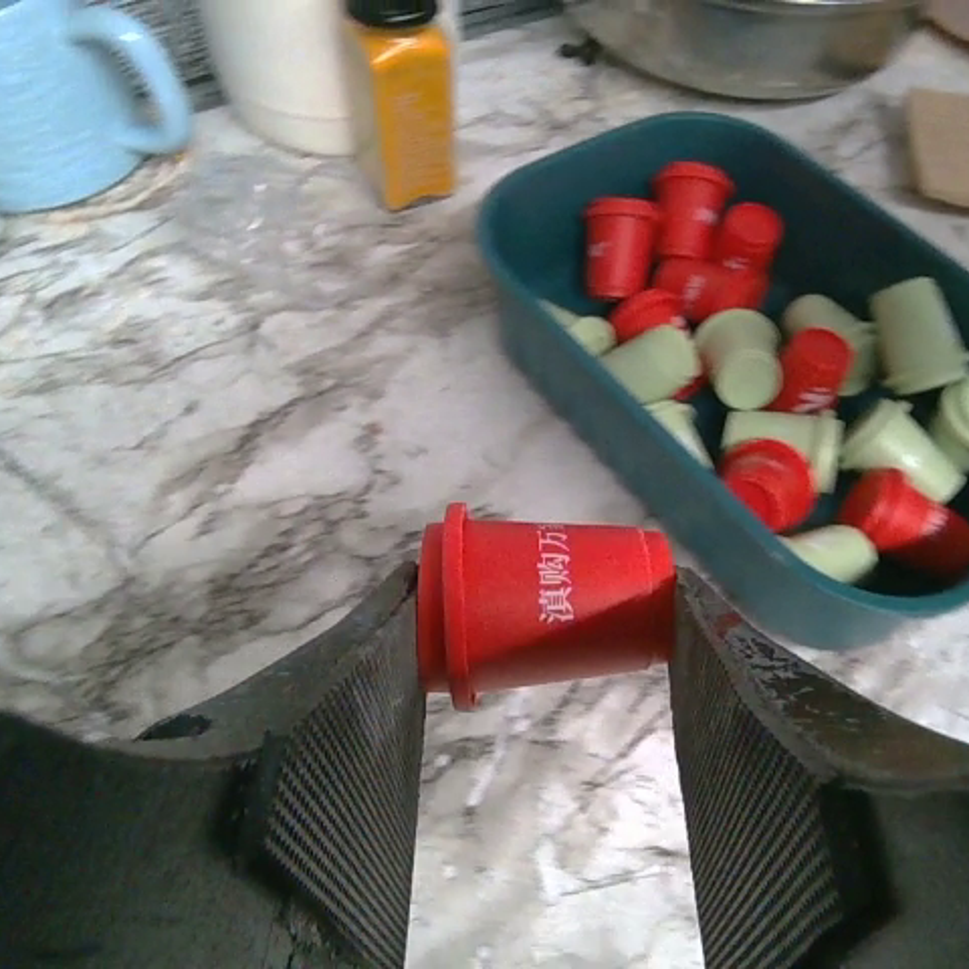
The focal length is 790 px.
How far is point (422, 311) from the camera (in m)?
0.38
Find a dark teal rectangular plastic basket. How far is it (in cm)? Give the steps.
Pixel: (842, 251)
Edge pixels: (632, 492), (909, 233)
Size in the image = √((909 - 632)² + (492 - 233)²) = 379 px
Physical size ≈ 16.4 cm
Distance from the camera = focal length · physical size / size in the image = 790 · 16.4 / 379 = 34.2 cm
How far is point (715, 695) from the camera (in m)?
0.10
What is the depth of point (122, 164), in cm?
39.0
